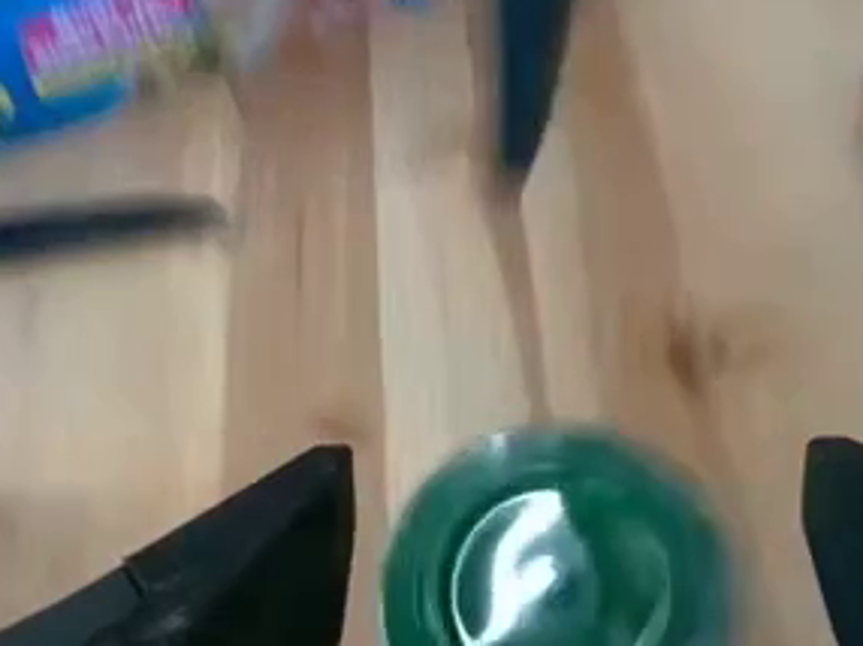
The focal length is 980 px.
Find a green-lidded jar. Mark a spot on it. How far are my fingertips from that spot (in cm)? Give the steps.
Where the fingertips would meet: at (571, 480), depth ≈ 11.0 cm
Green-lidded jar: at (556, 593), depth ≈ 12.2 cm
Forward = object depth − fingertip depth = 12.2 − 11.0 = 1.2 cm
Right of the fingertips ≈ -0.1 cm
Down from the fingertips ≈ 1.6 cm
Straight-line distance = √(forward² + right² + down²) = √(1.2² + (-0.1)² + 1.6²) = 2.0 cm
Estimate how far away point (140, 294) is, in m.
0.290
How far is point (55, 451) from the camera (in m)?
0.263
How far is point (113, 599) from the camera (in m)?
0.068
